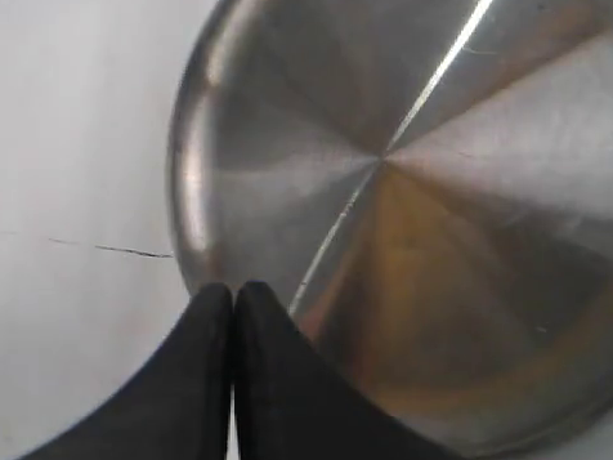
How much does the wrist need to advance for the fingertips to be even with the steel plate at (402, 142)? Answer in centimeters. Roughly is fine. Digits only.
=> 19
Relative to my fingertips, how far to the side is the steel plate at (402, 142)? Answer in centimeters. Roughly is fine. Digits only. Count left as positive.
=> -9
